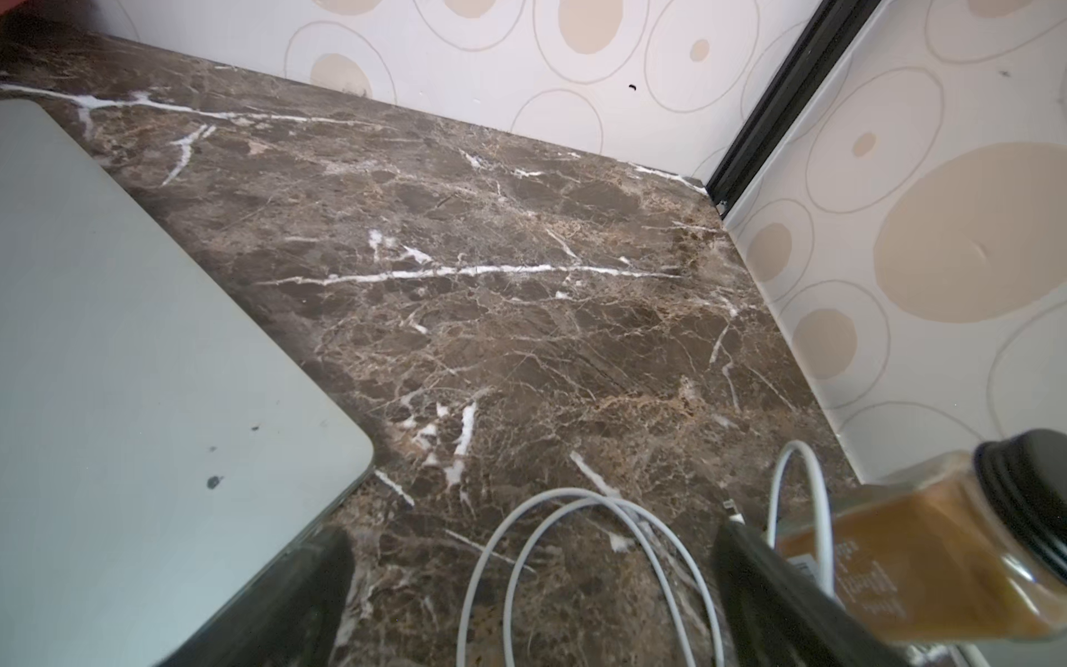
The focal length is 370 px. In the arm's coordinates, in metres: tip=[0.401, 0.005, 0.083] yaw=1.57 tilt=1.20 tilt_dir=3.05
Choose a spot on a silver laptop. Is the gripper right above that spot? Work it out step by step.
Silver laptop: at (144, 375)
Where the gripper would land: (489, 591)
Gap right in the picture ≈ -0.146 m
Gap up in the picture ≈ 0.058 m
Picture right, in the arm's axes = (cos(yaw), sin(yaw)) = (cos(1.57), sin(1.57)) = (0.001, 1.000)
Picture up, in the arm's axes = (-sin(yaw), cos(yaw)) = (-1.000, 0.001)
Move = gap right · picture right + gap up · picture up = -0.146 · (0.001, 1.000) + 0.058 · (-1.000, 0.001) = (-0.058, -0.146) m
Goal = tip + move = (0.401, 0.005) + (-0.058, -0.146) = (0.343, -0.141) m
Length of the move = √((-0.058)² + (-0.146)²) = 0.157 m
Lined up (within 0.02 m)? 0.157 ≥ 0.02, so no
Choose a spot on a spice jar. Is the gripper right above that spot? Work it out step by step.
Spice jar: at (952, 548)
Where the gripper would land: (489, 591)
Gap right in the picture ≈ 0.130 m
Gap up in the picture ≈ 0.006 m
Picture right, in the arm's axes = (cos(yaw), sin(yaw)) = (cos(1.57), sin(1.57)) = (0.001, 1.000)
Picture up, in the arm's axes = (-sin(yaw), cos(yaw)) = (-1.000, 0.001)
Move = gap right · picture right + gap up · picture up = 0.130 · (0.001, 1.000) + 0.006 · (-1.000, 0.001) = (-0.006, 0.130) m
Goal = tip + move = (0.401, 0.005) + (-0.006, 0.130) = (0.395, 0.135) m
Length of the move = √((-0.006)² + 0.130²) = 0.130 m
Lined up (within 0.02 m)? 0.130 ≥ 0.02, so no
